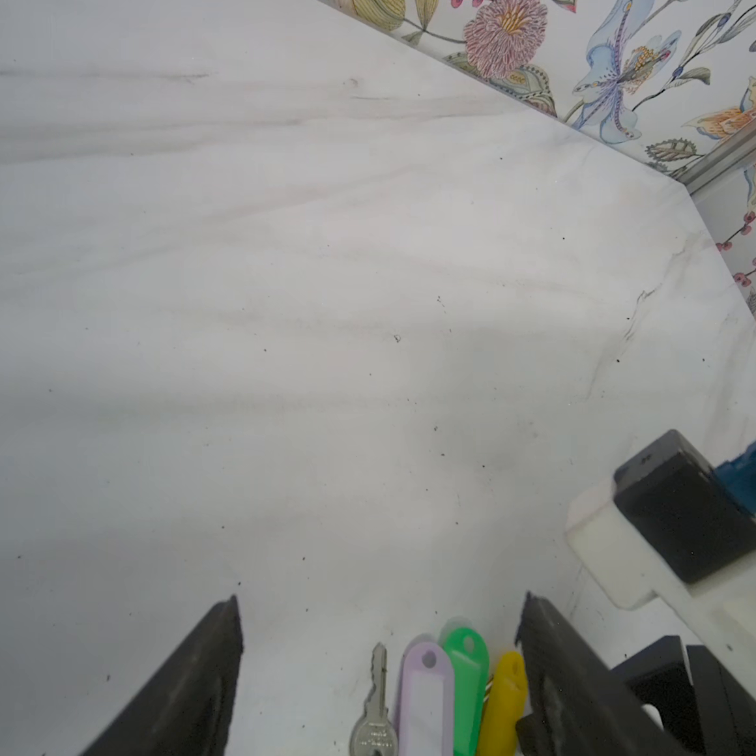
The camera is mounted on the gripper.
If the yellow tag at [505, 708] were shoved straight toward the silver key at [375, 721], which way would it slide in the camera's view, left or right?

left

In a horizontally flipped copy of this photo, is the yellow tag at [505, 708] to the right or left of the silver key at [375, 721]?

left

